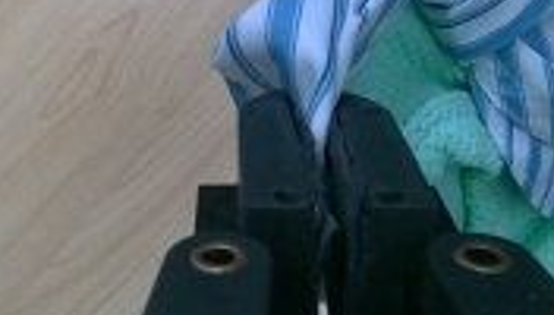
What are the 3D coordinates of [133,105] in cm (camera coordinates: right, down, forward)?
(-5.6, -2.0, 26.2)

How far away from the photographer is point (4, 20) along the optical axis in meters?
0.29

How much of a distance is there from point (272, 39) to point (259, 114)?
11mm

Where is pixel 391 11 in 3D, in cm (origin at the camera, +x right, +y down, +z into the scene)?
(1.6, -2.0, 9.4)

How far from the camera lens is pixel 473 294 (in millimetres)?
66

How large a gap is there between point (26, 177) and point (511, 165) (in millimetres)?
190

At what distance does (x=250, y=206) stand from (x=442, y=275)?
0.072 feet

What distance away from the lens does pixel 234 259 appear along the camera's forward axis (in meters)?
0.07

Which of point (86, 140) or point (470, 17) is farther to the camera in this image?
point (86, 140)

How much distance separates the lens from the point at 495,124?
11.9cm

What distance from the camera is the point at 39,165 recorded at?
256mm

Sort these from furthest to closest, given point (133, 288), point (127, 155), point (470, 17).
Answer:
1. point (127, 155)
2. point (133, 288)
3. point (470, 17)

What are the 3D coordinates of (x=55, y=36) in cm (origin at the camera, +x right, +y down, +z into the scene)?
(-9.5, -5.2, 28.2)

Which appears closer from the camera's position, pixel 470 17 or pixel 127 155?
pixel 470 17

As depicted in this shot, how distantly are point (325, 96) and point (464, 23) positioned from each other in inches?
1.12

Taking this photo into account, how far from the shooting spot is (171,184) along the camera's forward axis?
24.5 cm

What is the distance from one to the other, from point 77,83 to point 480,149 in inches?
7.60

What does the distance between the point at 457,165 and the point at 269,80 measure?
0.130 feet

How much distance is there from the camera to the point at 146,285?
0.23 m

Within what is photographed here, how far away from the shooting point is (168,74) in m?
0.27

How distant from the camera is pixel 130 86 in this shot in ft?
0.87

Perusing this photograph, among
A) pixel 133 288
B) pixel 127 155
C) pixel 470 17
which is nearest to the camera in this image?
pixel 470 17
